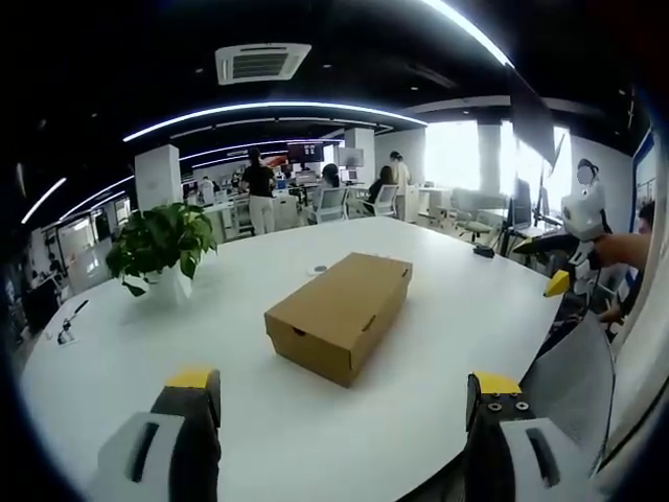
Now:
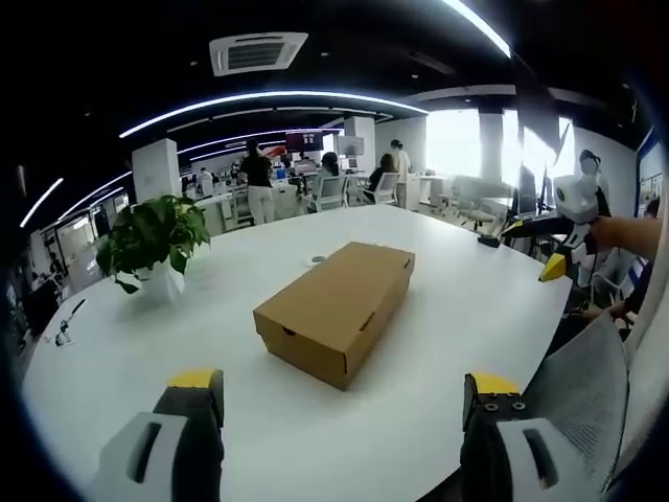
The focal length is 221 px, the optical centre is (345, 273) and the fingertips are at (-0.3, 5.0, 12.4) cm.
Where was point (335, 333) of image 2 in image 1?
[340, 333]
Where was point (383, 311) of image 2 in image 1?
[383, 314]
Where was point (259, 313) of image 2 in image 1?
[270, 315]
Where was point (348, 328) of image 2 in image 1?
[352, 329]
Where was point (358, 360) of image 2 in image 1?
[361, 359]
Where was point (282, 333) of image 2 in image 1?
[292, 333]
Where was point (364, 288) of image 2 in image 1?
[365, 294]
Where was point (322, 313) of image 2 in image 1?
[328, 316]
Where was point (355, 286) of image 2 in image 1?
[358, 292]
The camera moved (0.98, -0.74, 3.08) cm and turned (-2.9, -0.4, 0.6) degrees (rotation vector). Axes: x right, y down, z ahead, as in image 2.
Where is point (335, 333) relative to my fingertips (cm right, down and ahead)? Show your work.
Same point in image 1: (340, 333)
Lens distortion: small
Without the rotation = (340, 333) rotated by (2.9, 0.4, -0.6) degrees = (342, 321)
Parallax in y = 321 - 333 = -12 px
Pixels from centre = 321 - 273 = 48 px
Depth = (focal length * move down - pixels from centre * move ahead) / parallax = (221 * (-0.74) - 48 * 3.08) / (-12) = (-163.54 - 147.84) / (-12) = -311.38 / (-12) = 25.9 cm
Right of the camera: about -1.2 cm
Down from the camera: about 7.3 cm
From the fingertips = (right, down, depth) - fingertips = (-1.2, 7.3, 25.9) - (-0.3, 5.0, 12.4) = (-0.9, 2.3, 13.5) cm
Between the fingers? no
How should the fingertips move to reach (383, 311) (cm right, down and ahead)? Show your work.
Same point in image 1: (383, 314)
Lens distortion: small
Without the rotation = (383, 314) rotated by (2.9, 0.4, -0.6) degrees = (385, 302)
Parallax in y = 302 - 311 = -9 px, too small to triangulate
Depth by eye: about 32.9 cm
Right of the camera: about 5.8 cm
Down from the camera: about 5.8 cm
From the fingertips = (right, down, depth) - fingertips = (5.8, 5.8, 32.9) - (-0.3, 5.0, 12.4) = (6.1, 0.8, 20.5) cm
Between the fingers? no
